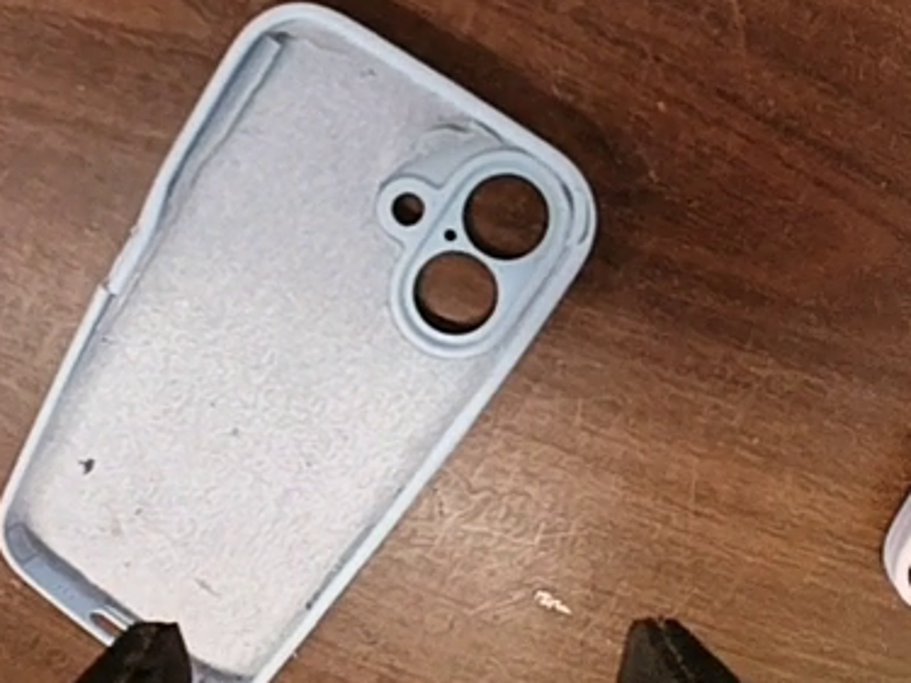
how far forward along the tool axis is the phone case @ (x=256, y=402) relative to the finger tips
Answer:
Approx. 3.0 inches.
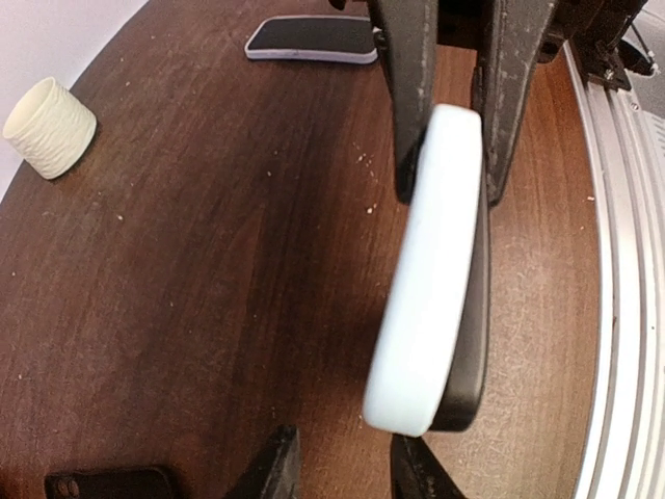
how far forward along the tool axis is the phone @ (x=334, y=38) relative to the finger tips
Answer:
Approx. 12.8 inches.
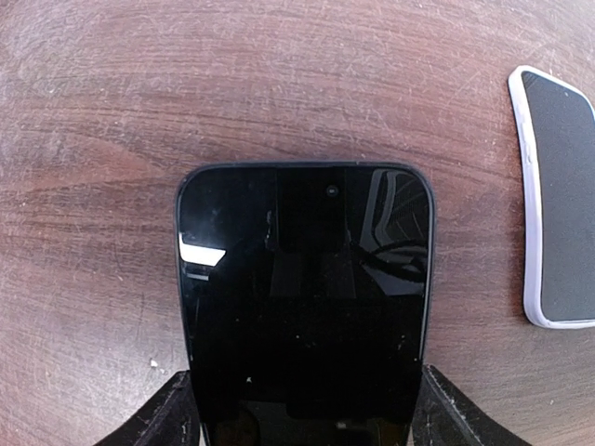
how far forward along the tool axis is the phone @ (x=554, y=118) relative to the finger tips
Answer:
Approx. 3.4 inches.
